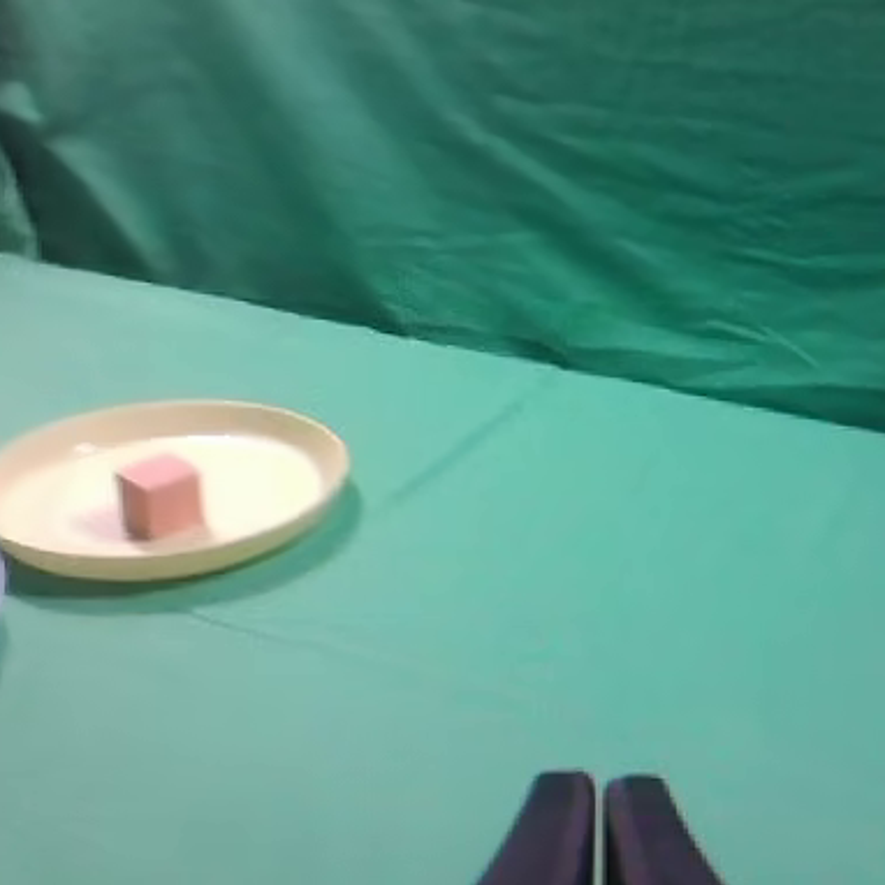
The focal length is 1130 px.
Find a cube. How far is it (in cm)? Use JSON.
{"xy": [158, 492], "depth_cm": 56.2}
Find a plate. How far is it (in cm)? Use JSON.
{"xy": [274, 476], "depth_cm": 63.4}
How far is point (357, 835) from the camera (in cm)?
40.5
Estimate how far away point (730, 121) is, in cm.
72.0
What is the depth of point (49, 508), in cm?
60.1
